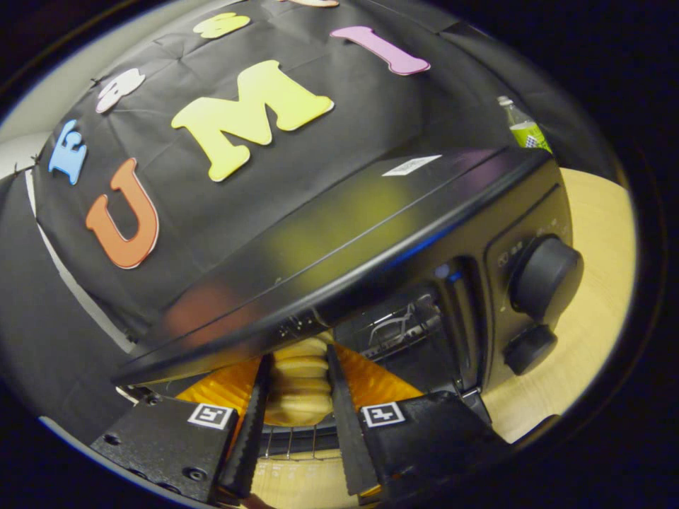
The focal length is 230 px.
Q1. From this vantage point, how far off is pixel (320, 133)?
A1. 41.3 cm

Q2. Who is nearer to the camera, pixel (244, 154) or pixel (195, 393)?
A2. Pixel (195, 393)

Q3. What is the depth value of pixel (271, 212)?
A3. 44.2 cm

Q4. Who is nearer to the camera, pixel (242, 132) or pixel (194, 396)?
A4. Pixel (194, 396)

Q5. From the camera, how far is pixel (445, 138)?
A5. 43.2 cm

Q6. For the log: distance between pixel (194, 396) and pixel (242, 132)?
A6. 53.1 cm

